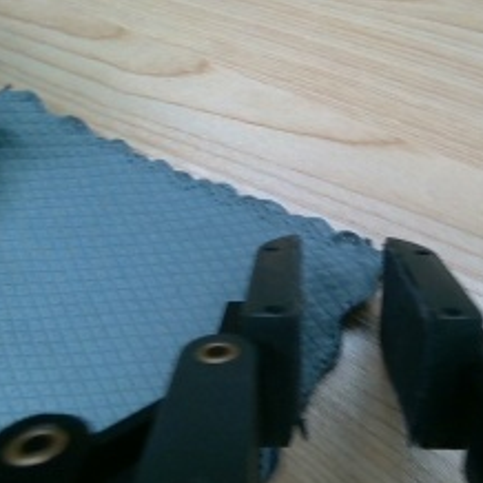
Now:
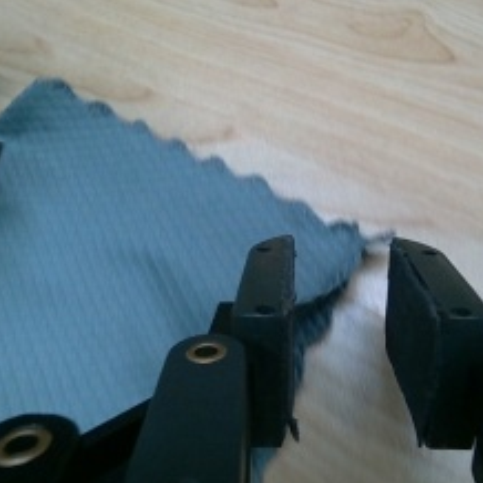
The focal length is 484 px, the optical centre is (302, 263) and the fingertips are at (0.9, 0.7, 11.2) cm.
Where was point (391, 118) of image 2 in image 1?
[360, 50]
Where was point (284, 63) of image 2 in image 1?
[256, 2]
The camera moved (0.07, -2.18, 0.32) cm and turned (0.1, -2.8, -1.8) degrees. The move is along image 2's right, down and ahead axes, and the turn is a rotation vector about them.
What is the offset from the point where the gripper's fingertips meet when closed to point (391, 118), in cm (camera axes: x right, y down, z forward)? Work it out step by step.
In image 1: (360, 50)
Lens distortion: small
Corrected for the turn = (360, 50) rotated by (-0.1, 2.8, 1.8) degrees = (391, 52)
Disparity in y = 52 - 118 = -66 px
Pixels from centre = 52 - 263 = -211 px
Depth = (focal length · move down - pixels from centre · move ahead) / disparity = (484 · (-2.18) - (-211) · 0.32) / (-66) = (-1055.12 - (-67.52)) / (-66) = -987.6 / (-66) = 15.0 cm
Right of the camera = (x - centre x) · depth / focal length = (391 - 302) · 15.0 / 484 = 2.8 cm
Down from the camera = (y - centre y) · depth / focal length = (118 - 263) · 15.0 / 484 = -4.5 cm
From the fingertips = (right, down, depth) - fingertips = (2.8, -4.5, 15.0) - (0.9, 0.7, 11.2) = (1.9, -5.2, 3.8) cm
Between the fingers? no
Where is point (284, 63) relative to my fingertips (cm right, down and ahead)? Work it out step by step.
In image 1: (256, 2)
Lens distortion: small
Corrected for the turn = (256, 2) rotated by (-0.1, 2.8, 1.8) degrees = (288, 3)
Disparity in y = 3 - 63 = -60 px
Pixels from centre = 3 - 263 = -260 px
Depth = (focal length · move down - pixels from centre · move ahead) / disparity = (484 · (-2.18) - (-260) · 0.32) / (-60) = (-1055.12 - (-83.2)) / (-60) = -971.92 / (-60) = 16.2 cm
Right of the camera = (x - centre x) · depth / focal length = (284 - 302) · 16.2 / 484 = -0.6 cm
Down from the camera = (y - centre y) · depth / focal length = (63 - 263) · 16.2 / 484 = -6.7 cm
From the fingertips = (right, down, depth) - fingertips = (-0.6, -6.7, 16.2) - (0.9, 0.7, 11.2) = (-1.5, -7.4, 5.0) cm
Between the fingers? no
